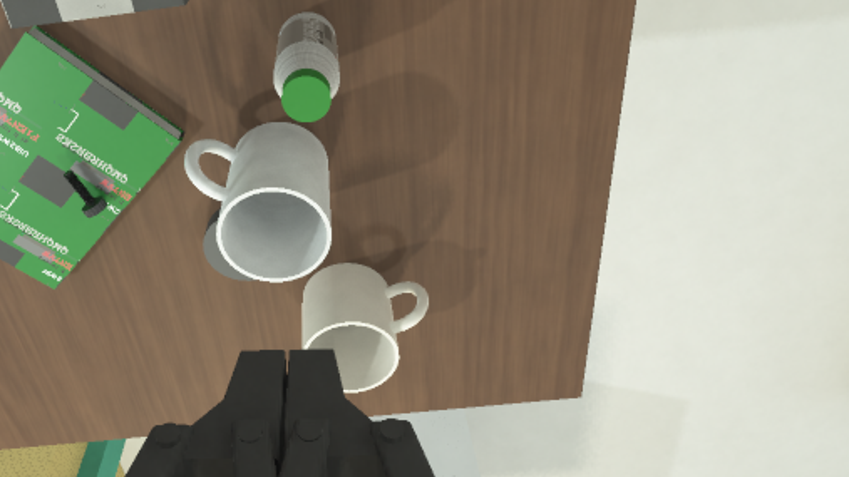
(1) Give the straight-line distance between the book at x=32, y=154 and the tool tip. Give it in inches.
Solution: 17.1
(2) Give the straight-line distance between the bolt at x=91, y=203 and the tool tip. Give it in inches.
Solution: 16.5
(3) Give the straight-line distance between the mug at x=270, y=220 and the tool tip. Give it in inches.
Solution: 15.6
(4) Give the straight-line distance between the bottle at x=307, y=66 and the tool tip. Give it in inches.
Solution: 11.1
